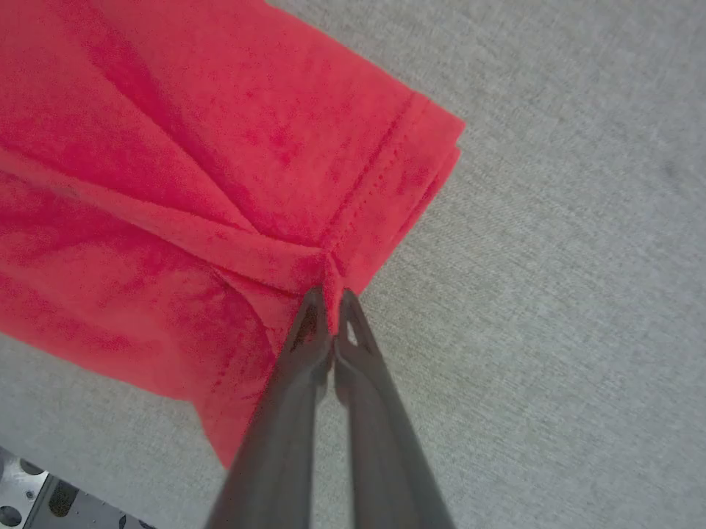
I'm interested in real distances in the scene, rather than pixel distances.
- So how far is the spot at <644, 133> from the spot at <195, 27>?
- About 14.7 cm
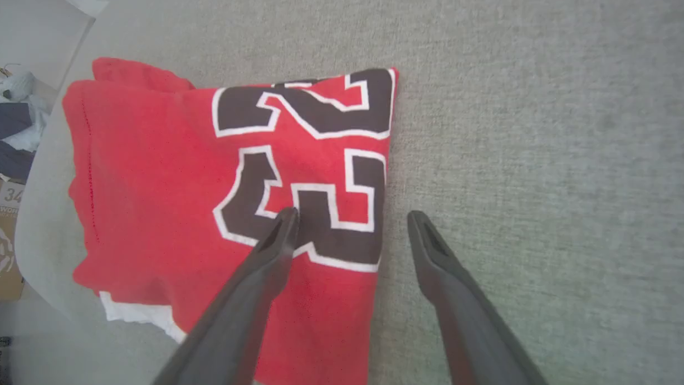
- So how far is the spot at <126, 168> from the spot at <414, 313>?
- About 17.6 cm
